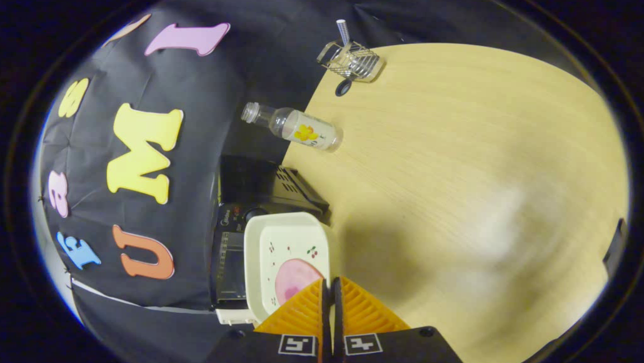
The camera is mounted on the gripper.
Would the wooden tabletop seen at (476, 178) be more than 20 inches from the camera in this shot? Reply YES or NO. NO
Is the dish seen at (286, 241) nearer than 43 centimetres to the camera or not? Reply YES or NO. YES
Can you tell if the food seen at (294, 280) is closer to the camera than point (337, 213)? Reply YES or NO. YES
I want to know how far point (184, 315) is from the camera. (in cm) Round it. 68 centimetres from the camera.
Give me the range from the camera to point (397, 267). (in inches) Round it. It's 9 inches away.
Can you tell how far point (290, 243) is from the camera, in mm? That's 185 millimetres.
